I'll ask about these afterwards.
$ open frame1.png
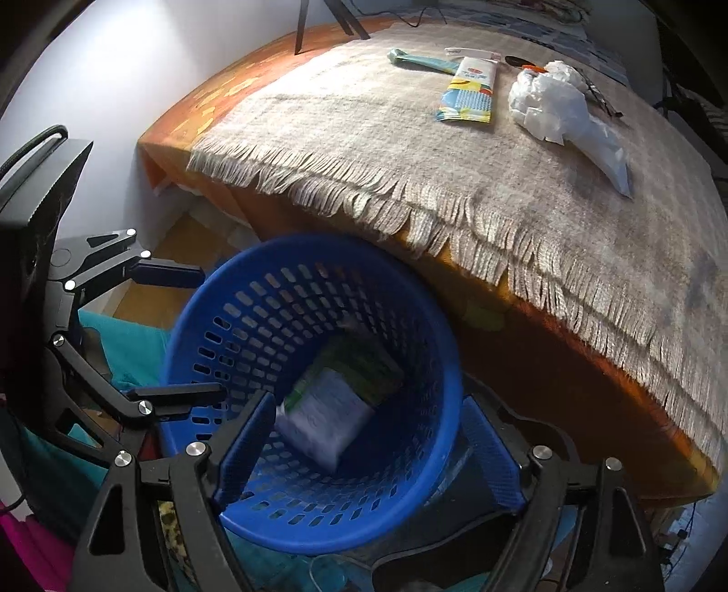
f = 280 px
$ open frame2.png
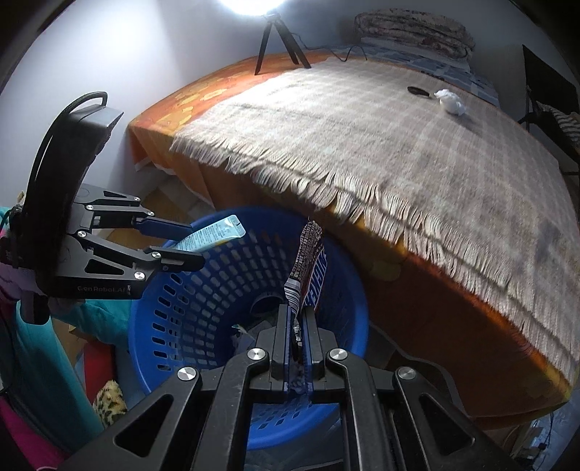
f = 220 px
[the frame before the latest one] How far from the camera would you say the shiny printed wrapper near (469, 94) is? ~6.4 inches
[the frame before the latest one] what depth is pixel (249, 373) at ~12.3 inches
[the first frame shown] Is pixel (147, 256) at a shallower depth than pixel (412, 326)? Yes
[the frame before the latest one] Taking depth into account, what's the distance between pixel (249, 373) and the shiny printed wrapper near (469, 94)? ~14.4 inches
